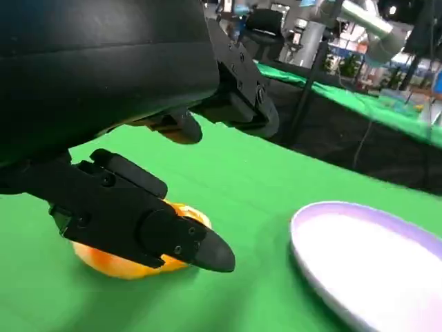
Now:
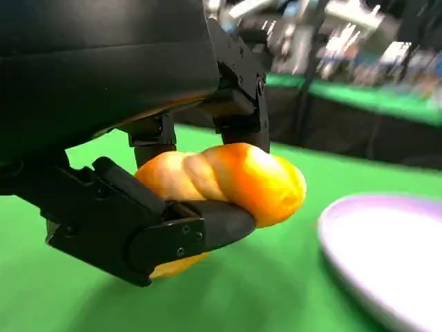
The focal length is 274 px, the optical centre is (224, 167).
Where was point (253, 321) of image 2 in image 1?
[224, 292]
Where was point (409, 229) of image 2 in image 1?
[364, 237]
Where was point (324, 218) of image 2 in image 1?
[295, 219]
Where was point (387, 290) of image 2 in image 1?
[330, 282]
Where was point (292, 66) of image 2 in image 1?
[300, 58]
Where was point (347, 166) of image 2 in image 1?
[329, 171]
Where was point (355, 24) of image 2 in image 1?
[366, 26]
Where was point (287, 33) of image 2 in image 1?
[299, 25]
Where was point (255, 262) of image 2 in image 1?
[233, 248]
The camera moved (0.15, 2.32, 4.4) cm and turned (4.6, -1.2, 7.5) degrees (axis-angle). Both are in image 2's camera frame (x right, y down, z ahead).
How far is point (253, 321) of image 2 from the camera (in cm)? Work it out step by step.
Match in image 1: (224, 292)
Lens distortion: small
With the camera's turn undone = (224, 292) rotated by (-4.6, 1.2, -7.5) degrees = (248, 318)
Disparity in x = 248 − 253 = -5 px, too small to triangulate
Depth by eye ≈ 15.3 cm
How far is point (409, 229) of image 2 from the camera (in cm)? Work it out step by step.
Match in image 1: (364, 237)
Lens distortion: small
With the camera's turn undone = (364, 237) rotated by (-4.6, 1.2, -7.5) degrees = (384, 242)
Disparity in x = 384 − 409 = -25 px
Pixels from centre = 384 − 224 = 160 px
Depth = (focal length × move right − pixels from centre × move ahead) ÷ disparity = (274 × 0.15 − 160 × 4.4) ÷ (-25) = (41.1 − 704) ÷ (-25) = -662.9 ÷ (-25) = 26.5 cm
